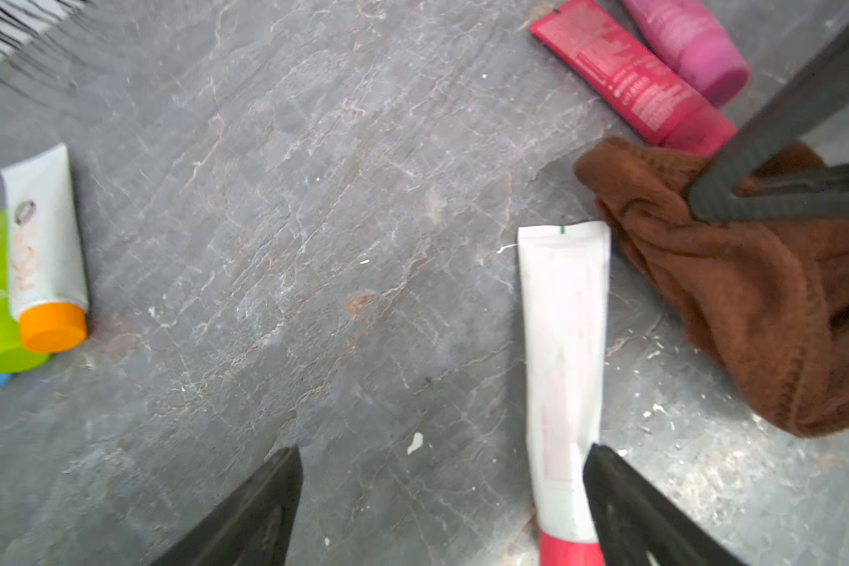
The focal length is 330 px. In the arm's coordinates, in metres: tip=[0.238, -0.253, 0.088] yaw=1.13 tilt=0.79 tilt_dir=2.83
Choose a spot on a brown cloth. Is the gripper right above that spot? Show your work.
Brown cloth: at (789, 297)
Spot straight below the gripper: (462, 426)
Error right in the picture ≈ 0.128 m
Error up in the picture ≈ 0.049 m
Picture right, in the arm's axes = (cos(yaw), sin(yaw)) = (cos(1.13), sin(1.13)) = (0.427, 0.904)
Picture up, in the arm's axes = (-sin(yaw), cos(yaw)) = (-0.904, 0.427)
Move = error right × picture right + error up × picture up = 0.128 × (0.427, 0.904) + 0.049 × (-0.904, 0.427) = (0.010, 0.137) m
Goal = tip + move = (0.238, -0.253) + (0.010, 0.137) = (0.248, -0.116) m
Distance to move = √(0.010² + 0.137²) = 0.137 m
Lined up (within 0.02 m)? 0.137 ≥ 0.02, so no
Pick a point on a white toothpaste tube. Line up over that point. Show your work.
White toothpaste tube: at (563, 254)
Spot straight below the gripper: (462, 426)
Error right in the picture ≈ 0.060 m
Error up in the picture ≈ 0.085 m
Picture right, in the arm's axes = (cos(yaw), sin(yaw)) = (cos(1.13), sin(1.13)) = (0.427, 0.904)
Picture up, in the arm's axes = (-sin(yaw), cos(yaw)) = (-0.904, 0.427)
Move = error right × picture right + error up × picture up = 0.060 × (0.427, 0.904) + 0.085 × (-0.904, 0.427) = (-0.051, 0.091) m
Goal = tip + move = (0.238, -0.253) + (-0.051, 0.091) = (0.187, -0.162) m
Distance to move = √((-0.051)² + 0.091²) = 0.104 m
Already lined up (within 0.02 m)? 0.104 ≥ 0.02, so no
